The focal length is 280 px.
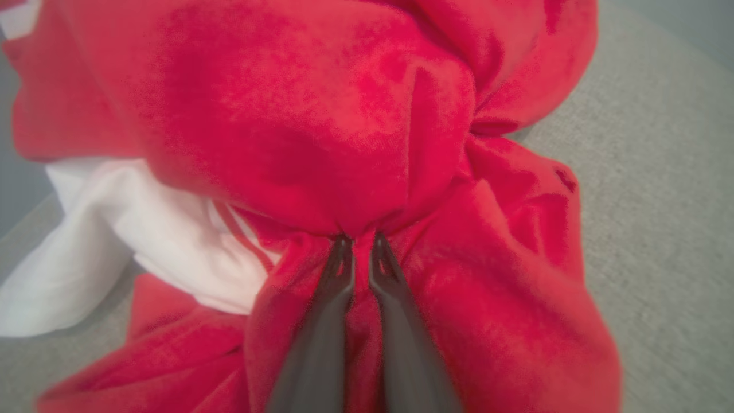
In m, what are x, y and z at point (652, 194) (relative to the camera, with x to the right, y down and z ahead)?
(0.136, -0.002, 0.129)

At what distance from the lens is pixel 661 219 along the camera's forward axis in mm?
123

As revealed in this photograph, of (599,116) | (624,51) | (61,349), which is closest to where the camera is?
(61,349)

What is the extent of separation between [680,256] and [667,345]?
0.135 feet

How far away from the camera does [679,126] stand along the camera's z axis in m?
0.155

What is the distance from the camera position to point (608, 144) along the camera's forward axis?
0.141m

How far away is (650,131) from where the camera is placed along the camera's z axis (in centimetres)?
15.0

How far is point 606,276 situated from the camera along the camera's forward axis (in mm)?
109

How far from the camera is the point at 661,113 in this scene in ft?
0.516

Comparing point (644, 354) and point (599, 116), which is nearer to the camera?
point (644, 354)

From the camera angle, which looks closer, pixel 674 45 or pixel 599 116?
pixel 599 116

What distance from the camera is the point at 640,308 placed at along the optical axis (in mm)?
104

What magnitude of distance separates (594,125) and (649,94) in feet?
0.196

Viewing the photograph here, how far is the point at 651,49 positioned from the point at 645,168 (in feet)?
0.362

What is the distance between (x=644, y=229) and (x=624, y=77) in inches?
4.23

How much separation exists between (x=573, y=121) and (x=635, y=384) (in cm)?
11.9

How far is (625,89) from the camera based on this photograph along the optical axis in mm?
163

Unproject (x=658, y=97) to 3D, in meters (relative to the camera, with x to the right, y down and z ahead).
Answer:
(0.178, -0.062, 0.163)

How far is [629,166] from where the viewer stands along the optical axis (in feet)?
0.446

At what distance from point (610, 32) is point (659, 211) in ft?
0.456

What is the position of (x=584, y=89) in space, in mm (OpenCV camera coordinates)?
(125, -63, 159)

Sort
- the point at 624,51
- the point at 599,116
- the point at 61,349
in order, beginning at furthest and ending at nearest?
the point at 624,51 → the point at 599,116 → the point at 61,349
